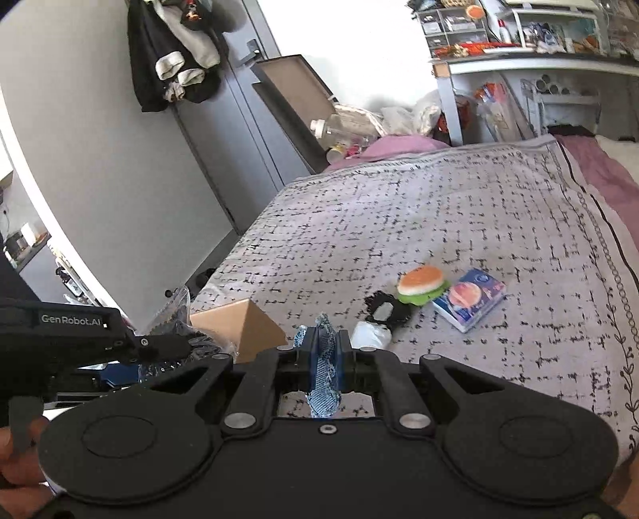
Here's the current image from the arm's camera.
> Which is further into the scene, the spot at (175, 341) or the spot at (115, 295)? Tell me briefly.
It would be the spot at (115, 295).
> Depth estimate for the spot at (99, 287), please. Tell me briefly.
About 41.7 in.
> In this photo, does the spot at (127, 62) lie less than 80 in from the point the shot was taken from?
yes
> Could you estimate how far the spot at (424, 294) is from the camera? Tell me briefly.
Estimated at 12.4 in.
